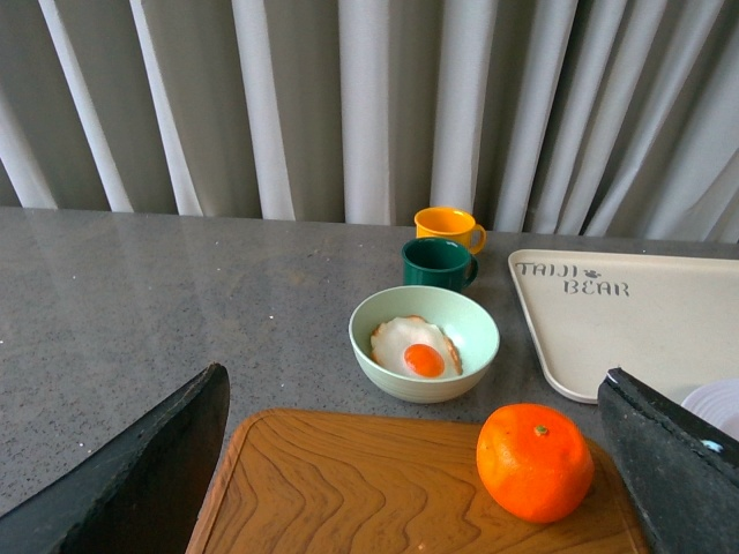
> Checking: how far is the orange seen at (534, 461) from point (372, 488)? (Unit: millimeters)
110 millimeters
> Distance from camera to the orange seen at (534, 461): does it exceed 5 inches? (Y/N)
Y
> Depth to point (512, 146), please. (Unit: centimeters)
61.8 centimeters
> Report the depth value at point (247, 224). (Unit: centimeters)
70.1 centimeters
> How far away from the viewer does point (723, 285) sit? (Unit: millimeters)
559 millimeters
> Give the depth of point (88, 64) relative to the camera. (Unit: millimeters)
591 millimeters
